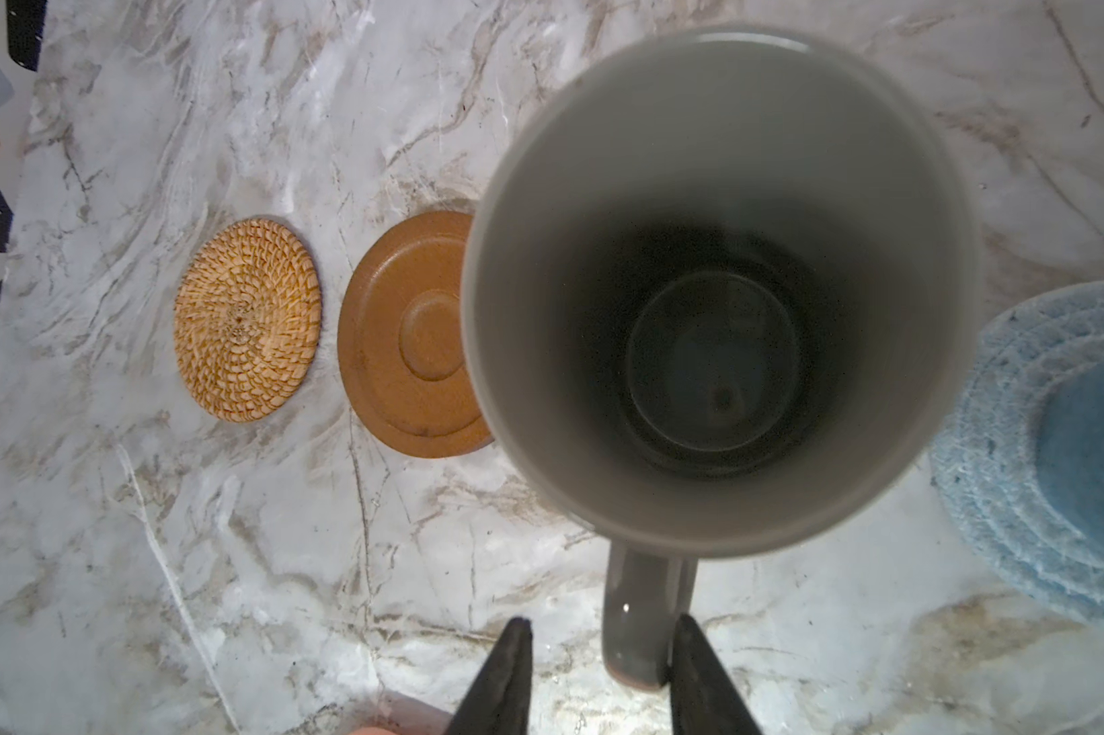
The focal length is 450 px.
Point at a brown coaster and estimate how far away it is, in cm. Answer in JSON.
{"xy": [406, 381], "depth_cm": 21.8}
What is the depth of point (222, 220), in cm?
27.1
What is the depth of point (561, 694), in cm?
19.7
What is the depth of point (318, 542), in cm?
23.8
